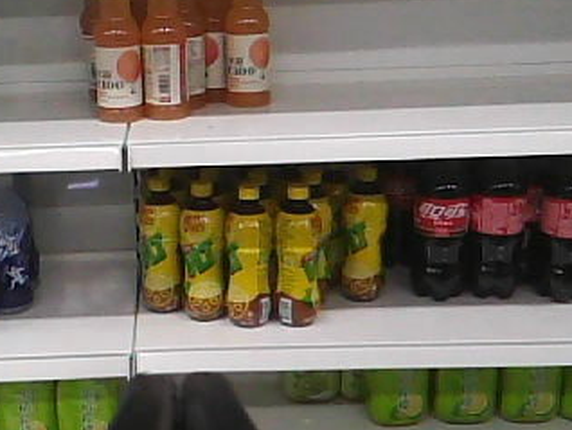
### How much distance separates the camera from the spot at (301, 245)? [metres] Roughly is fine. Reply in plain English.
1.2 metres or so.

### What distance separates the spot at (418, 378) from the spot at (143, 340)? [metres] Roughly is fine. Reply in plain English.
Estimated: 0.5 metres.

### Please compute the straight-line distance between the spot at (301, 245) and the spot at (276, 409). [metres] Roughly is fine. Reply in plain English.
Somewhere around 0.4 metres.

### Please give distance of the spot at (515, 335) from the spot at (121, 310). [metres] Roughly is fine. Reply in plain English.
Just about 0.6 metres.

